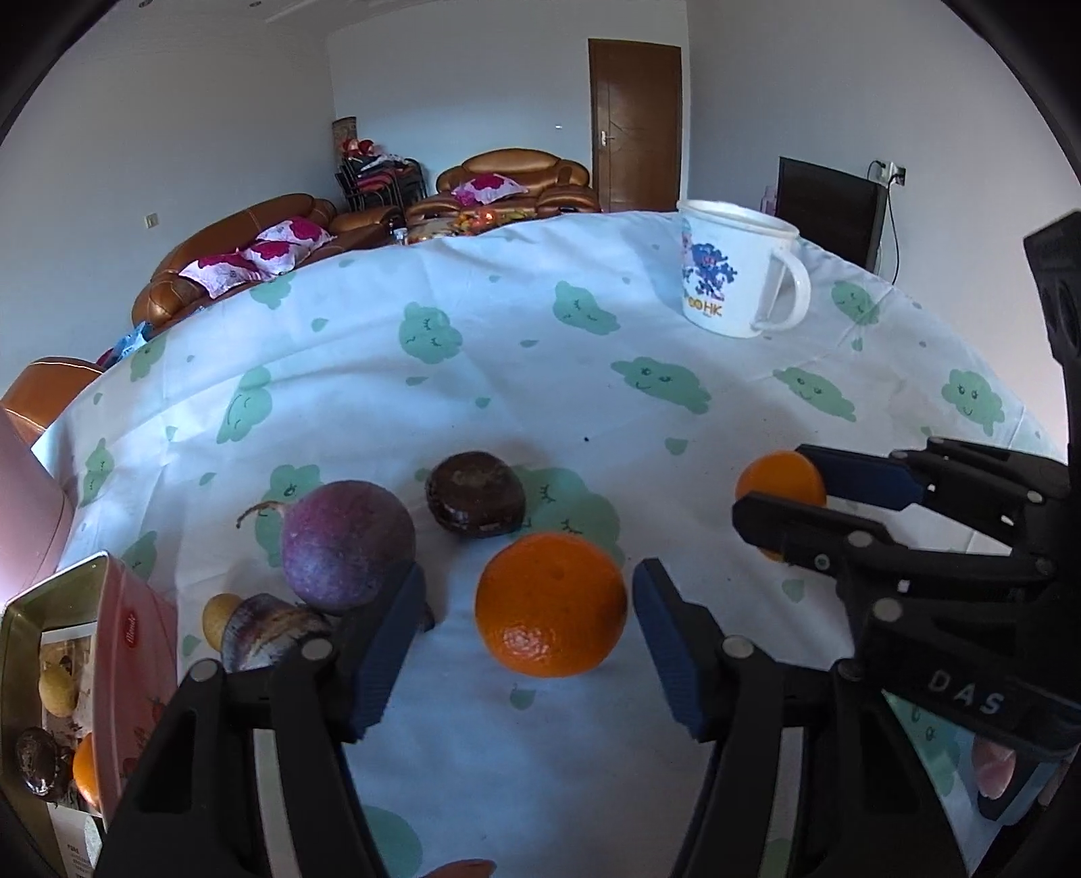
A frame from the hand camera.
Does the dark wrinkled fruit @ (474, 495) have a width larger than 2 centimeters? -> yes
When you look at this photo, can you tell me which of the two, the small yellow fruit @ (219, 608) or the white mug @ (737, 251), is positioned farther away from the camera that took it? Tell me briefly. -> The white mug, it's more distant.
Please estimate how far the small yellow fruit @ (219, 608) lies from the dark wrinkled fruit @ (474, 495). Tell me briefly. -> Straight line: 11.3 centimeters.
